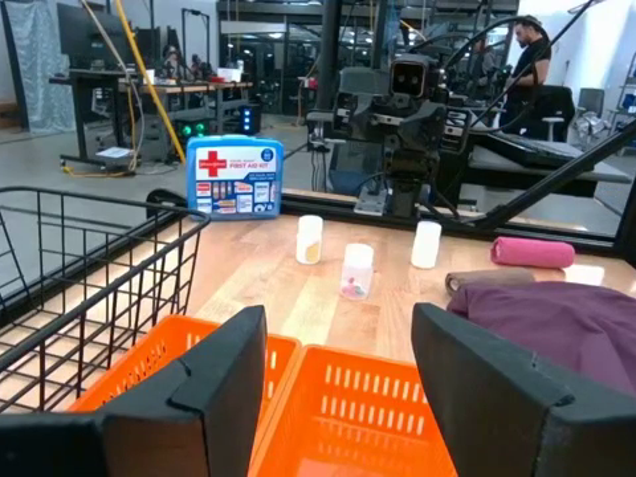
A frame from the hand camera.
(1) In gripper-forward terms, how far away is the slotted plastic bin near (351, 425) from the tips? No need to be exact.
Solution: roughly 15 cm
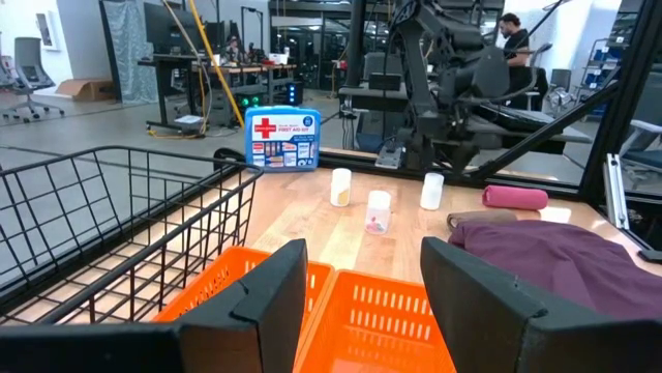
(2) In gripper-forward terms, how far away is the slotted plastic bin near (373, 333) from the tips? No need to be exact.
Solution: roughly 16 cm
